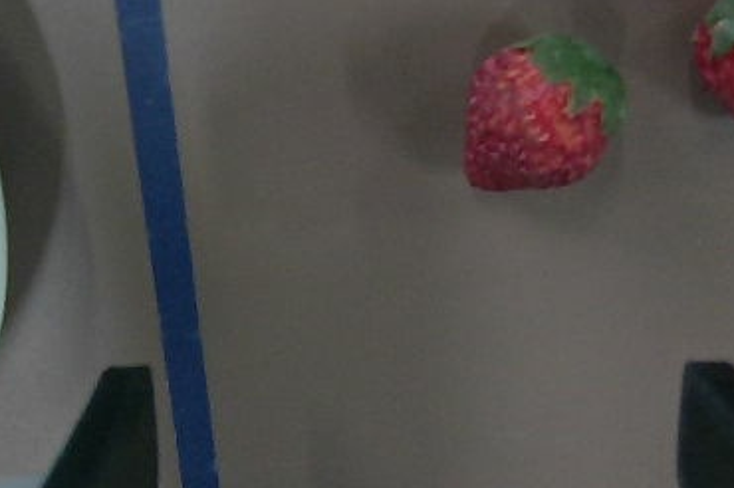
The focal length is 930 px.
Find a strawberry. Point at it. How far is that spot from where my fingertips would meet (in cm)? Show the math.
Where the fingertips would meet: pixel (416, 393), depth ~ 15.9 cm
Strawberry: pixel (546, 96), depth ~ 18.7 cm
Forward = object depth - fingertip depth = 18.7 - 15.9 = 2.8 cm
Right of the fingertips ~ 2.8 cm
Down from the fingertips ~ -5.3 cm
Total distance = sqrt(forward**2 + right**2 + down**2) = sqrt(2.8**2 + 2.8**2 + (-5.3)**2) = 6.6 cm
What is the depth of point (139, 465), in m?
0.14
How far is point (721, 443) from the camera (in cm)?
12.9
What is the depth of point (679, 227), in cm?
22.7
